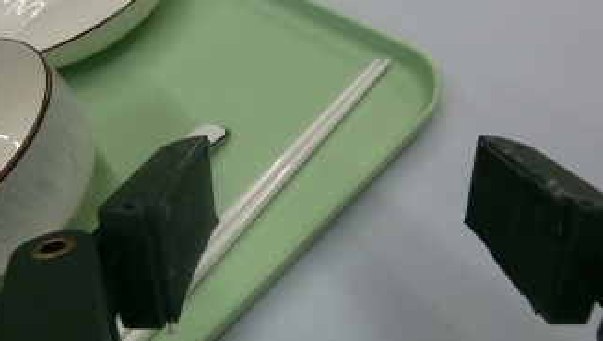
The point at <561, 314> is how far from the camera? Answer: 75 mm
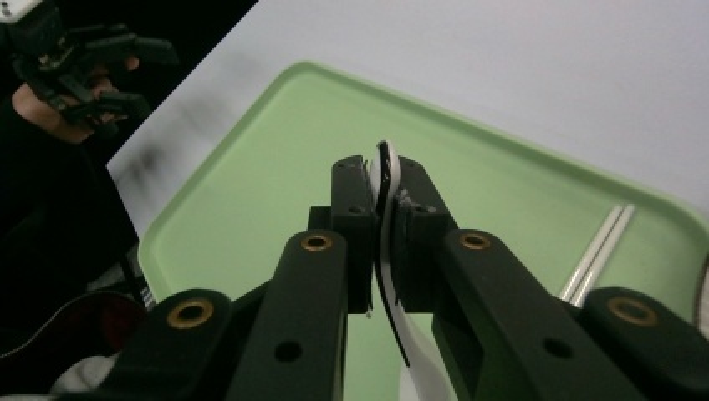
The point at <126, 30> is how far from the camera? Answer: 378 mm
